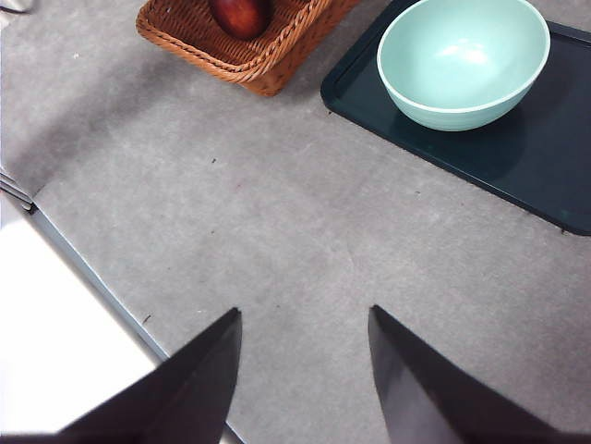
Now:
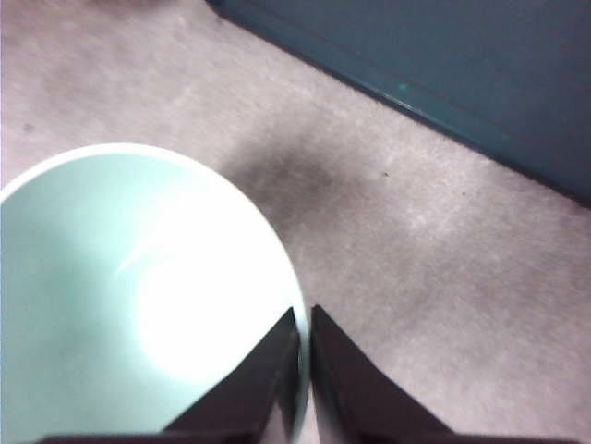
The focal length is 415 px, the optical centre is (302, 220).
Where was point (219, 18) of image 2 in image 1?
[330, 111]
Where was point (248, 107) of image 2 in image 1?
[341, 155]
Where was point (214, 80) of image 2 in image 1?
[323, 140]
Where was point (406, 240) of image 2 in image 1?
[426, 226]
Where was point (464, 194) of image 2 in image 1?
[461, 204]
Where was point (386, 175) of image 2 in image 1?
[417, 192]
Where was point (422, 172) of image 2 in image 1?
[437, 191]
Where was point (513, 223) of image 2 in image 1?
[488, 219]
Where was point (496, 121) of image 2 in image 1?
[480, 167]
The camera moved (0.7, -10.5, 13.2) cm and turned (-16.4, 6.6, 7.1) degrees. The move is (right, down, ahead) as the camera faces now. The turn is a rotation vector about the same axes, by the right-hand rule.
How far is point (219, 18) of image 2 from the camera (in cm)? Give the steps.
In image 1: (330, 111)
Lens distortion: small
Without the rotation = (330, 111) rotated by (16.4, -6.6, -7.1) degrees = (259, -30)
Shift in y = -30 - 18 = -48 px
Pixels from centre = -30 - 220 = -250 px
Depth = (focal length × move down - pixels from centre × move ahead) / shift = (415 × (-10.5) - (-250) × 13.2) / (-48) = (-4357.5 - (-3300)) / (-48) = -1057.5 / (-48) = 22.0 cm
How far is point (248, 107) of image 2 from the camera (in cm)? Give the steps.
In image 1: (341, 155)
Lens distortion: small
Without the rotation = (341, 155) rotated by (16.4, -6.6, -7.1) degrees = (277, 23)
Shift in y = 23 - 107 = -84 px
Pixels from centre = 23 - 220 = -197 px
Depth = (focal length × move down - pixels from centre × move ahead) / shift = (415 × (-10.5) - (-197) × 13.2) / (-84) = (-4357.5 - (-2600.4)) / (-84) = -1757.1 / (-84) = 20.9 cm
